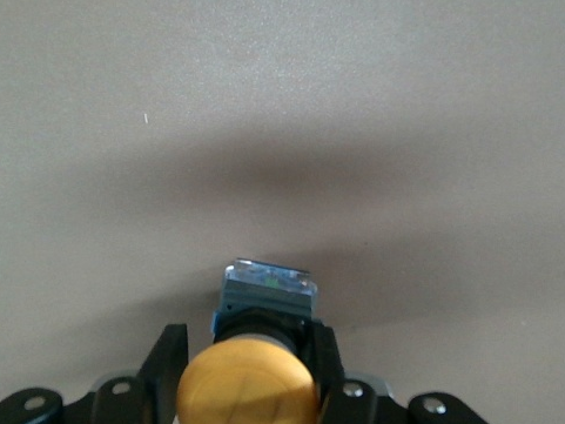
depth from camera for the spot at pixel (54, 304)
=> roughly 20.0 cm
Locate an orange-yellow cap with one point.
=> (248, 397)
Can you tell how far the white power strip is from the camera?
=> I don't see the white power strip anywhere in the frame.
